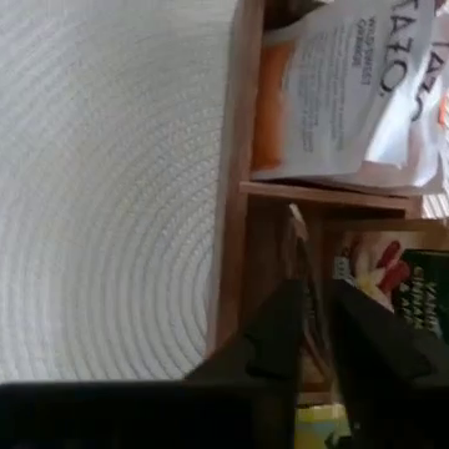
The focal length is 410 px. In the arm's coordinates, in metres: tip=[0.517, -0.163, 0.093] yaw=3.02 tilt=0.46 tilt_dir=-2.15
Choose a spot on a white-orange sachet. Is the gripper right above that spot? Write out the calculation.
White-orange sachet: at (367, 86)
Spot straight below the gripper: (261, 273)
Error right in the picture ≈ 0.019 m
Error up in the picture ≈ 0.063 m
Picture right, in the arm's axes = (cos(yaw), sin(yaw)) = (cos(3.02), sin(3.02)) = (-0.993, 0.121)
Picture up, in the arm's axes = (-sin(yaw), cos(yaw)) = (-0.121, -0.993)
Move = error right * picture right + error up * picture up = 0.019 * (-0.993, 0.121) + 0.063 * (-0.121, -0.993) = (-0.026, -0.060) m
New position = tip + move = (0.517, -0.163) + (-0.026, -0.060) = (0.491, -0.223) m
Distance to move = sqrt((-0.026)^2 + (-0.060)^2) = 0.065 m
Lined up (within 0.02 m)? 0.065 >= 0.02, so no
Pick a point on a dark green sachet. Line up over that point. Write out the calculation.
Dark green sachet: at (423, 293)
Spot straight below the gripper: (261, 273)
Error right in the picture ≈ 0.047 m
Error up in the picture ≈ -0.003 m
Picture right, in the arm's axes = (cos(yaw), sin(yaw)) = (cos(3.02), sin(3.02)) = (-0.993, 0.121)
Picture up, in the arm's axes = (-sin(yaw), cos(yaw)) = (-0.121, -0.993)
Move = error right * picture right + error up * picture up = 0.047 * (-0.993, 0.121) + (-0.003) * (-0.121, -0.993) = (-0.046, 0.009) m
New position = tip + move = (0.517, -0.163) + (-0.046, 0.009) = (0.471, -0.154) m
Distance to move = sqrt((-0.046)^2 + 0.009^2) = 0.047 m
Lined up before moving (within 0.02 m)? 0.047 >= 0.02, so no
